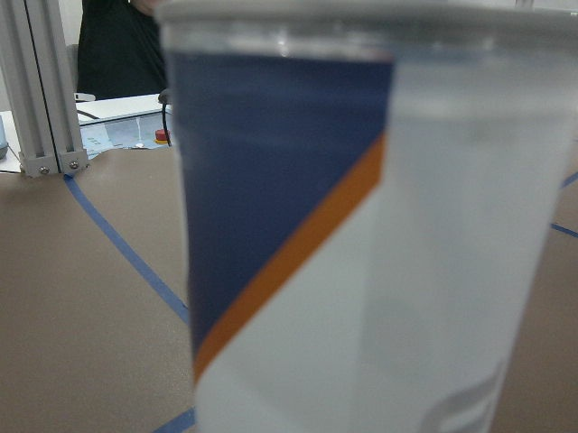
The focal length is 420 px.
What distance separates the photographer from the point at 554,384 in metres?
0.275

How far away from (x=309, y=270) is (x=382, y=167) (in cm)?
4.6

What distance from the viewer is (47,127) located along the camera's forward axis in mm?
465

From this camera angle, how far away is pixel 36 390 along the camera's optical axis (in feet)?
0.811

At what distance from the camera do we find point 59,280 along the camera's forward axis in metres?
0.336

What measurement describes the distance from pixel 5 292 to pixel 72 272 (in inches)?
1.88

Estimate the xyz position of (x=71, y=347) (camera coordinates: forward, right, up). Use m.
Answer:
(0.277, -0.144, -0.086)

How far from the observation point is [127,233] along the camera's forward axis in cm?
40.1

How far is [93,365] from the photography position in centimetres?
26.5

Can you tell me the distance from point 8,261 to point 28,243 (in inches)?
1.08

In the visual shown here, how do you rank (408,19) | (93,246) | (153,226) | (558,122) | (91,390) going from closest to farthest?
(408,19) < (558,122) < (91,390) < (93,246) < (153,226)

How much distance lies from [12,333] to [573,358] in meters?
0.393

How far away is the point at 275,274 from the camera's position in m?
0.154

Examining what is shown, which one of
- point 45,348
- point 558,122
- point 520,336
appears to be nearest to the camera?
point 558,122

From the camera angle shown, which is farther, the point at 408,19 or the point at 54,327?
the point at 54,327

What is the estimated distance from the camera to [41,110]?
45.5 centimetres

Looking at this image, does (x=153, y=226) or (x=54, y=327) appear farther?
(x=153, y=226)

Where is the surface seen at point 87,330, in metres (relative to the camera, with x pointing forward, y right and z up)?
(0.291, -0.140, -0.078)

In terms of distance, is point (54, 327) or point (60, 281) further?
point (60, 281)

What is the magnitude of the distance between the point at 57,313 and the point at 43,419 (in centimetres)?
8.9

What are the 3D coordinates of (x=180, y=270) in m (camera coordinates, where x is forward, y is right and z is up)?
(0.357, -0.093, -0.044)

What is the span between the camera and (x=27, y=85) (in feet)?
1.444

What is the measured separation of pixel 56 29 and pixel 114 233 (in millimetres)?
228
